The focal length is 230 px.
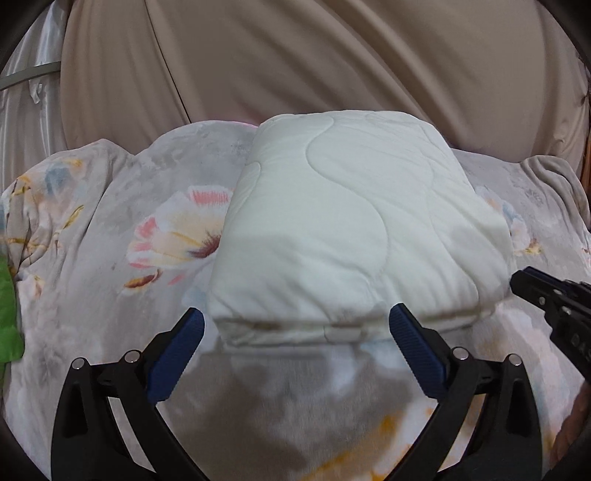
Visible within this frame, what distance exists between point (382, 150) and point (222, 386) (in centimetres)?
21.7

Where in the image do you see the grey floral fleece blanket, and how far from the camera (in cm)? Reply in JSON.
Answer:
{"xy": [110, 229], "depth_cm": 28.1}

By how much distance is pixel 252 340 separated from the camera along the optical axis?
140 millimetres

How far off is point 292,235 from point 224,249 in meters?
0.04

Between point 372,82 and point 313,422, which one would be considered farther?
point 372,82

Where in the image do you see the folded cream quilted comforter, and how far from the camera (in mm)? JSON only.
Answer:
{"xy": [354, 229], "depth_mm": 120}

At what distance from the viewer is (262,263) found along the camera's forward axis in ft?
0.39

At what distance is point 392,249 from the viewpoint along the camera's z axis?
114 mm

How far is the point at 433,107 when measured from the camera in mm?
362

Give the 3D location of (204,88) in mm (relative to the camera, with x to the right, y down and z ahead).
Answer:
(-190, -320, 379)

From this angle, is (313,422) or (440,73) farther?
(440,73)

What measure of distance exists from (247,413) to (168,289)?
5.71 inches

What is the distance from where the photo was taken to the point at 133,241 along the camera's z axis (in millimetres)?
265

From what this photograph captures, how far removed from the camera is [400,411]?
111mm

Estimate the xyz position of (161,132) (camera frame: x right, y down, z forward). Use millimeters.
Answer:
(-319, -258, 437)

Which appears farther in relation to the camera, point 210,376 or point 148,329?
point 148,329

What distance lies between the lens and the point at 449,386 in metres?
0.05

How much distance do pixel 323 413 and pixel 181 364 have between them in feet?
0.33

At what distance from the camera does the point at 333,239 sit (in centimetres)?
11.8
